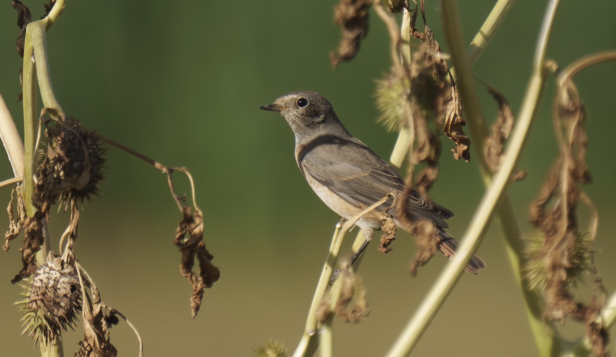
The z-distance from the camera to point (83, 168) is 50.2cm.
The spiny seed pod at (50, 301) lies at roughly 49.8cm from the camera.
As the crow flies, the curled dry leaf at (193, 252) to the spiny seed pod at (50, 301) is 7.6cm.
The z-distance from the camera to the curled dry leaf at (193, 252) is 51.2cm.
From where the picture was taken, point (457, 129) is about 49.8cm away.
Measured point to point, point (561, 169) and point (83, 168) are 24.3cm apart.
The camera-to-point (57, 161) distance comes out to 49.2cm.
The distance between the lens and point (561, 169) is 39.1cm.
